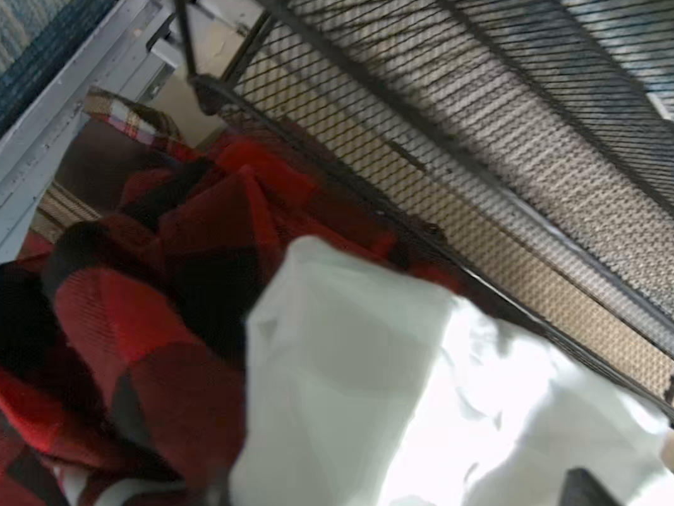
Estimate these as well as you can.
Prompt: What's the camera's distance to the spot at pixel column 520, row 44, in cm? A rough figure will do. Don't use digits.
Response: twenty-one centimetres

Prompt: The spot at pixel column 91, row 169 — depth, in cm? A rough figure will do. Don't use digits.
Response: twenty-three centimetres

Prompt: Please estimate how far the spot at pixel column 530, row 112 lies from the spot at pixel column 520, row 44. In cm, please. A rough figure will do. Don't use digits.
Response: four centimetres

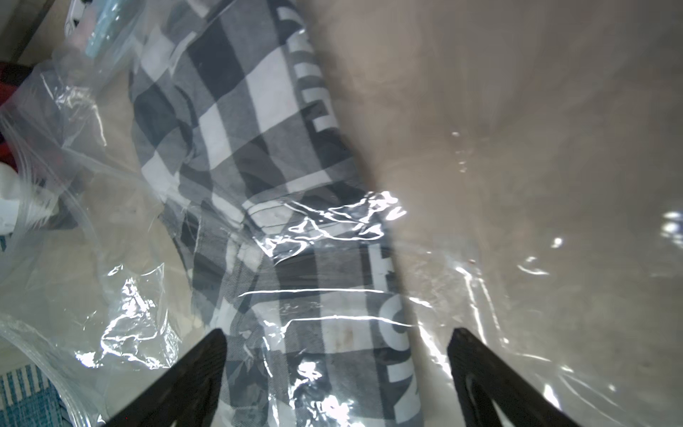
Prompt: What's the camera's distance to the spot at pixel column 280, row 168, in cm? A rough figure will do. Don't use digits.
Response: seventeen centimetres

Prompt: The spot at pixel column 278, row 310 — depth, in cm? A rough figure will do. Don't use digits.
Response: twenty centimetres

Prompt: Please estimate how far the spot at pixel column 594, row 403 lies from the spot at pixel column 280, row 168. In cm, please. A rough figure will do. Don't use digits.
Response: twenty-three centimetres

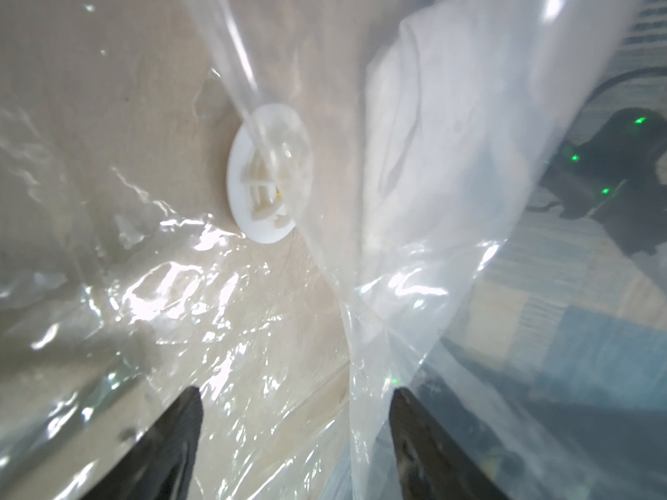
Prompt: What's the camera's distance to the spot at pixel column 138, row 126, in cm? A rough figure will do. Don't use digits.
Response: seven centimetres

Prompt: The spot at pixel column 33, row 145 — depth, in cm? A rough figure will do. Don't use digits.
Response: five centimetres

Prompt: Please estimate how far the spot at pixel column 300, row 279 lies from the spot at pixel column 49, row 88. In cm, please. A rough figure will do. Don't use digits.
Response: thirteen centimetres

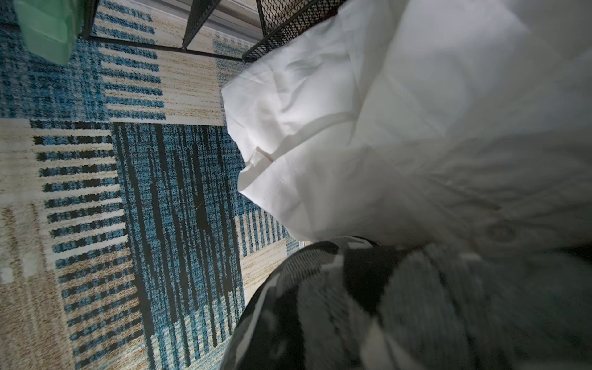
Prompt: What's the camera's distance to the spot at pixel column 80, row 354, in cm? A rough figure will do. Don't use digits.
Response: twenty-two centimetres

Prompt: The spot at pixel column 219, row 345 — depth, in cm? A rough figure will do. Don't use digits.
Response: six centimetres

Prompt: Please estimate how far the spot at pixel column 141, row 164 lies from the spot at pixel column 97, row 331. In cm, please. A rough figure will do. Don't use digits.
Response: eighteen centimetres

